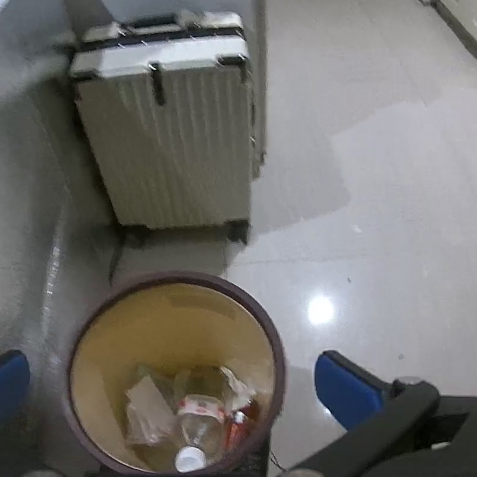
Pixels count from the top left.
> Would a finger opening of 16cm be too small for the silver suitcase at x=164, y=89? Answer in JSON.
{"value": true}
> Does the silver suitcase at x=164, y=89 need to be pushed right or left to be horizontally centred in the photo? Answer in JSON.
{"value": "right"}
